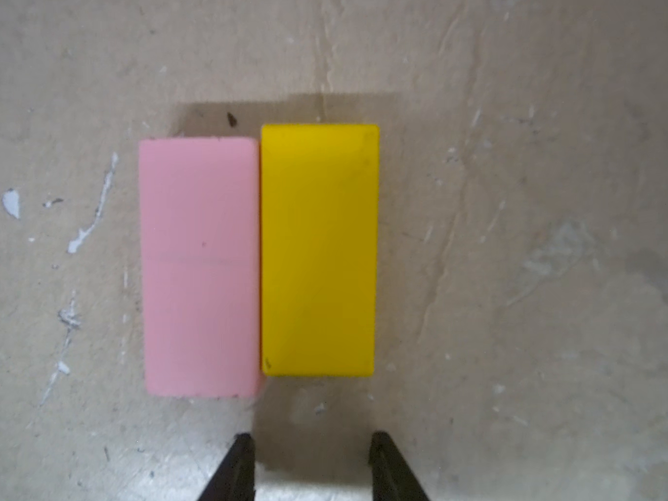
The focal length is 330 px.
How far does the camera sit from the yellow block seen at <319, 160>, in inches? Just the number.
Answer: 3.1
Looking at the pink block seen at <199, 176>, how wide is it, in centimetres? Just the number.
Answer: 2.9
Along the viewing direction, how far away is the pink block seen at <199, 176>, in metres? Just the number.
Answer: 0.080
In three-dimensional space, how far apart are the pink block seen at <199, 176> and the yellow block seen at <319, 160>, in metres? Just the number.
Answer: 0.029
